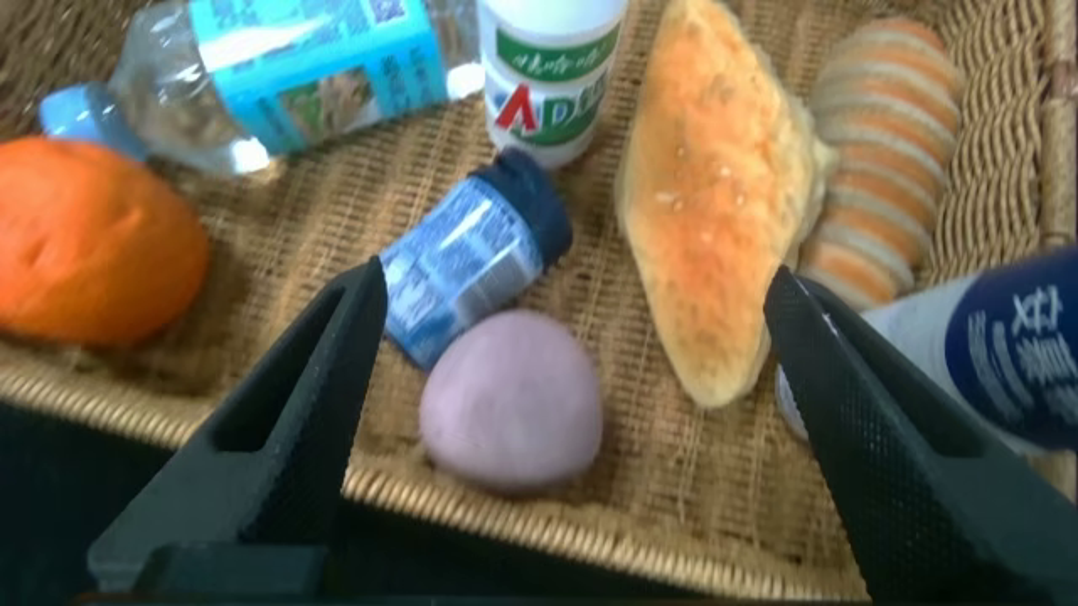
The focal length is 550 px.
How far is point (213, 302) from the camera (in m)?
0.23
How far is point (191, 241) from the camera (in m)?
0.21
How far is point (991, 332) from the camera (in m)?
0.12
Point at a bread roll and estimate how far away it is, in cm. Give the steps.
Position in the image: (728, 162)
Edges: (670, 359), (758, 51)
Size in the image = √((758 − 670)² + (359 − 51)²) = 320 px
Actual size ≈ 12.0 cm
Distance = focal length × actual size / size in the image = 550 × 12.0 / 320 = 20.6 cm
